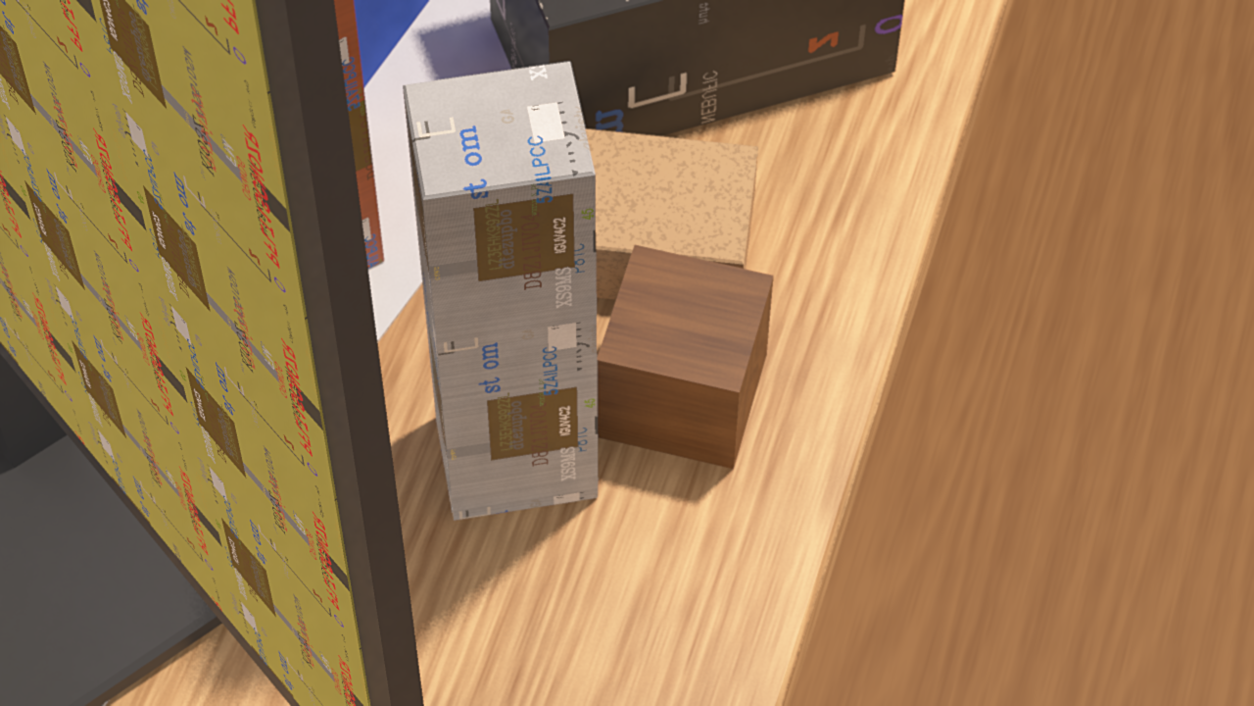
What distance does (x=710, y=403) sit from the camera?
849mm

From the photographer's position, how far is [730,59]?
0.93 metres

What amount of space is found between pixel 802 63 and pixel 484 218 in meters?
0.24

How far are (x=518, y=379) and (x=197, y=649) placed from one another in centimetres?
13.5

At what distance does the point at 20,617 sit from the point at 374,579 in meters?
0.33

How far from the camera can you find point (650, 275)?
2.833 ft

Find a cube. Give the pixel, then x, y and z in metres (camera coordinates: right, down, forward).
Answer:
(683, 356), at (0.017, 0.001, 0.847)

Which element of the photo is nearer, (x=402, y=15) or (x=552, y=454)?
(x=552, y=454)

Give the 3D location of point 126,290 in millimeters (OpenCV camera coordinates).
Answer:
(-103, -13, 563)

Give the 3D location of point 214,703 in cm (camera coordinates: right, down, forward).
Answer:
(-12.5, 10.6, 83.1)

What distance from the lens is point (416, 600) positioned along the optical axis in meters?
0.85

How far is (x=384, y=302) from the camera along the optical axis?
91.1 cm

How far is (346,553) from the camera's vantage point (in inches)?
21.14

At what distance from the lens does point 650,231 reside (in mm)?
893

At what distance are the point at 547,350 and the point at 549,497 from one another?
0.08 m

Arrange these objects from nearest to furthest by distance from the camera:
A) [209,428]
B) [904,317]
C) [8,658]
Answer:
[209,428] < [8,658] < [904,317]

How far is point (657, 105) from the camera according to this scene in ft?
3.06

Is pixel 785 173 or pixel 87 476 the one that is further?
pixel 785 173
